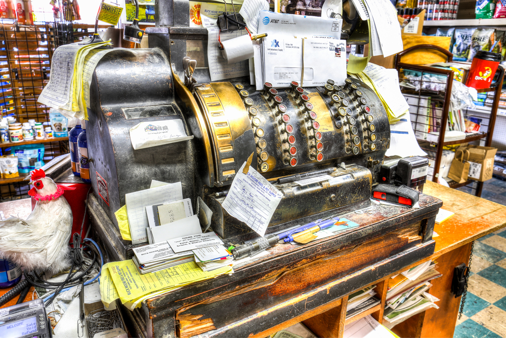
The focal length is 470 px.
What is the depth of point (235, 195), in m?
0.991
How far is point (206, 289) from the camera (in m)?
0.923
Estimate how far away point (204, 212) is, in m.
1.048
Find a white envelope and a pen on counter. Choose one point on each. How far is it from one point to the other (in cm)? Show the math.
White envelope: pixel (314, 61), depth ≈ 120.7 cm
Pen on counter: pixel (304, 176), depth ≈ 113.5 cm
Offset in the image plane ≈ 29.7 cm
Depth offset = 120.7 - 113.5 = 7.2 cm
Total distance = √(offset in the image plane² + depth offset²) = √(29.7² + 7.2²) = 30.6 cm
